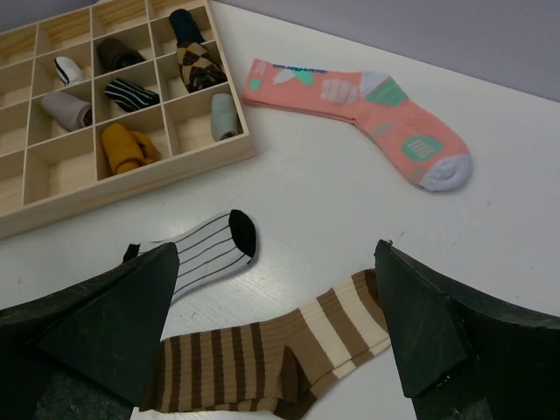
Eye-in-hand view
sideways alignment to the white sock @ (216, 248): left: 8.9 centimetres
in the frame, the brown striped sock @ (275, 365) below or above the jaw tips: below
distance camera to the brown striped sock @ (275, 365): 37.6 centimetres
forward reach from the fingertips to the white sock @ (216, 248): 16.6 centimetres
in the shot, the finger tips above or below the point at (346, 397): above
